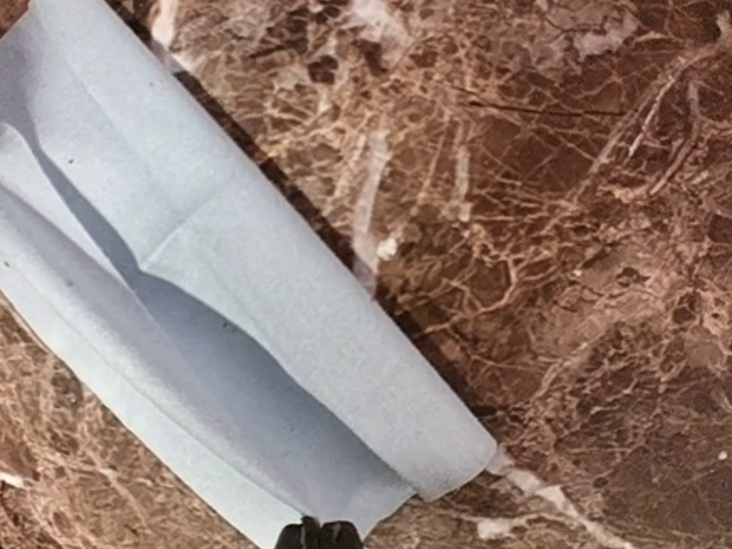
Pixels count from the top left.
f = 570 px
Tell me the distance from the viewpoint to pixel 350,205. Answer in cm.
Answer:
~10.9 cm
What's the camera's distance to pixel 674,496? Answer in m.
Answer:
~0.122 m
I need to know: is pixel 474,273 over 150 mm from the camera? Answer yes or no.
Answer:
no
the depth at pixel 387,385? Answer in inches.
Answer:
~4.5 in
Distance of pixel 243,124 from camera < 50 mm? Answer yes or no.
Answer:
no
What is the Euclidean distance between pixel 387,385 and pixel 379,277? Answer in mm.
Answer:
~22 mm
